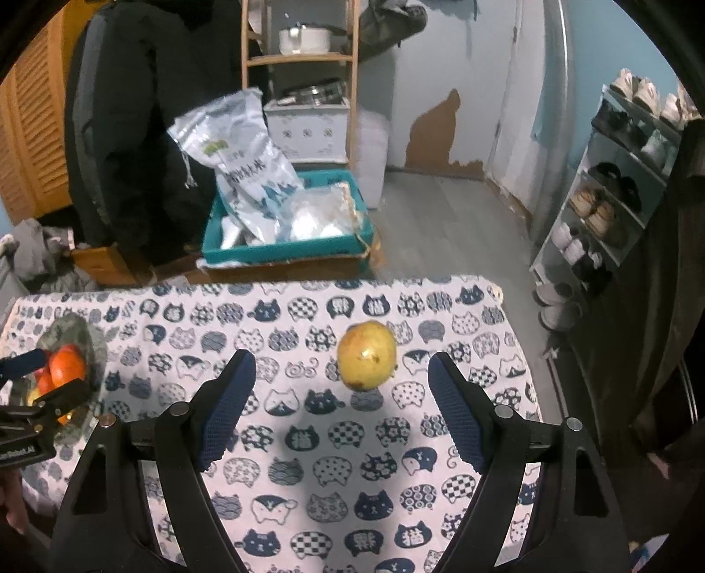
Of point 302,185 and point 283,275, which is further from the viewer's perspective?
point 302,185

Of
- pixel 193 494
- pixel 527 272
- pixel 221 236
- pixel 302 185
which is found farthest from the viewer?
pixel 527 272

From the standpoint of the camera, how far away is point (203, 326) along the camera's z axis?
357 millimetres

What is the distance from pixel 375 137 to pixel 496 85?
98.8cm

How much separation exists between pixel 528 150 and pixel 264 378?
170.5cm

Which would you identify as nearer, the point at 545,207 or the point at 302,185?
the point at 302,185

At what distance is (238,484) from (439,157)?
1771 millimetres

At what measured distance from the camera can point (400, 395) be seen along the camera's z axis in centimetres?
31.3

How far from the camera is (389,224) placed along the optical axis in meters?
1.181

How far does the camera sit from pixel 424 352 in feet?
1.142

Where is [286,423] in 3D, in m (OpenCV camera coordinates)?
(-0.064, 0.163, 0.287)

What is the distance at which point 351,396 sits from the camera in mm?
315

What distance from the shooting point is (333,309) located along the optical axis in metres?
0.378

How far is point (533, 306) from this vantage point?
2.871 feet

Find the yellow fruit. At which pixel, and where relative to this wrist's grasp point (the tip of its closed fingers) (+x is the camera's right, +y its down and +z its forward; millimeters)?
[367, 355], offset (27, 39, 157)

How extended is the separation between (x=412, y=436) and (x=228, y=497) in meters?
0.224

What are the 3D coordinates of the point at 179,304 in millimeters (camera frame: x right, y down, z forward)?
(-252, 30, 370)

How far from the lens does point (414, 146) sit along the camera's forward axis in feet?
4.681
